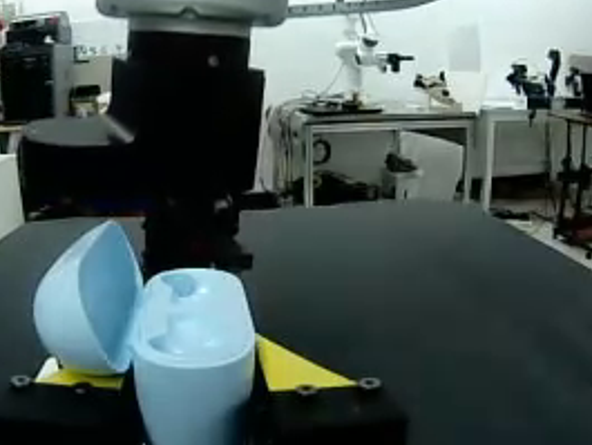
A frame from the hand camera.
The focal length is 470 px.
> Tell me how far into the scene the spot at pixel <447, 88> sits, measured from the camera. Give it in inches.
97.6 inches
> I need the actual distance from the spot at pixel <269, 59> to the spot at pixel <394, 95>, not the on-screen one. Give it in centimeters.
84.1 centimeters
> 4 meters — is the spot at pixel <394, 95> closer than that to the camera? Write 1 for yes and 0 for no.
1
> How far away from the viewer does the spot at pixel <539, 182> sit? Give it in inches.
140.2 inches
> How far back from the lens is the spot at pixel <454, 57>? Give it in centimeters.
277.7 centimeters
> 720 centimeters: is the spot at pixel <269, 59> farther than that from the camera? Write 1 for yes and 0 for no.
0
